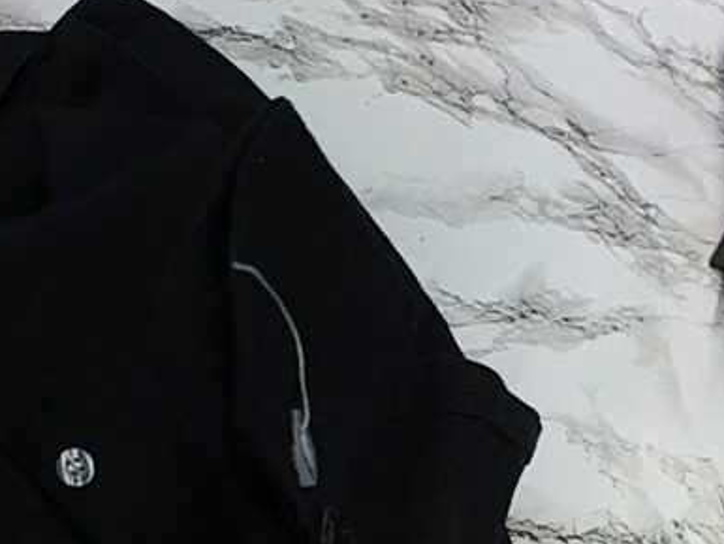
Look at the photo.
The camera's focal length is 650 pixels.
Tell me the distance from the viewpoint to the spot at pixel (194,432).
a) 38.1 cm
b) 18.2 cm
b

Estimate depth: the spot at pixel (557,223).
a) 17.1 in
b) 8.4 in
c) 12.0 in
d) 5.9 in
c

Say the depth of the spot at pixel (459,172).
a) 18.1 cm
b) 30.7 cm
b

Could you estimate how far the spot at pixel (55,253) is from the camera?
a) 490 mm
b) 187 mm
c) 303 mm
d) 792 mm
b

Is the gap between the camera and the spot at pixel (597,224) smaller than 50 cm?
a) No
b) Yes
b

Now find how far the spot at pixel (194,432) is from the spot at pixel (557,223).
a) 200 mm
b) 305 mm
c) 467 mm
a

